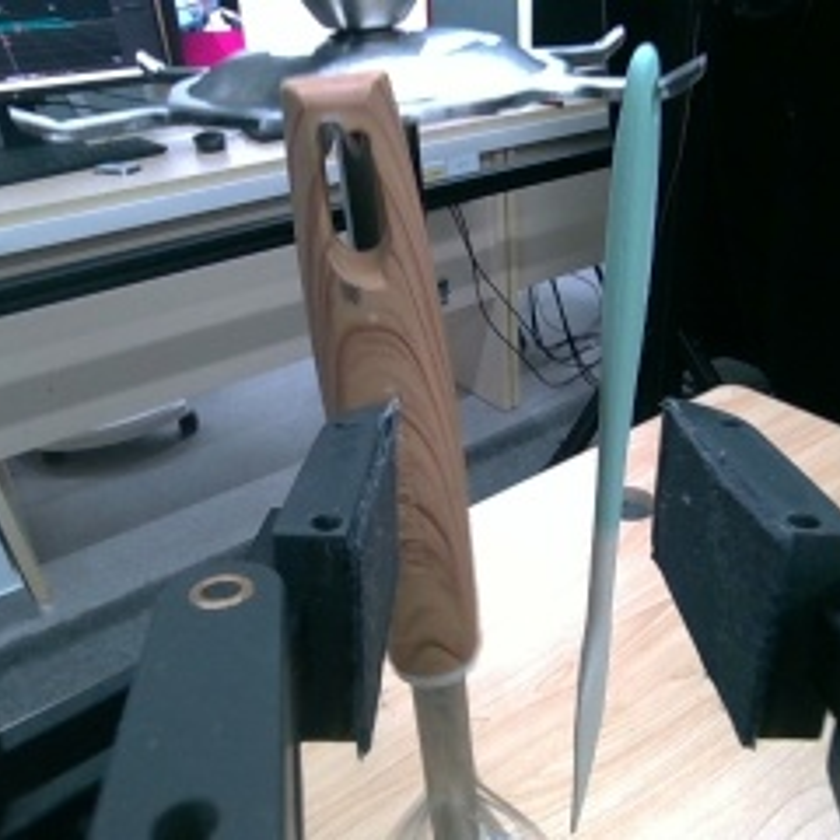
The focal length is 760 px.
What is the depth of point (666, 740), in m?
0.458
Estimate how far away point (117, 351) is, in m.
1.370
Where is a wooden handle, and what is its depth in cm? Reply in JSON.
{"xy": [369, 288], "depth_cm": 12.1}
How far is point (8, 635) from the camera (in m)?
1.382
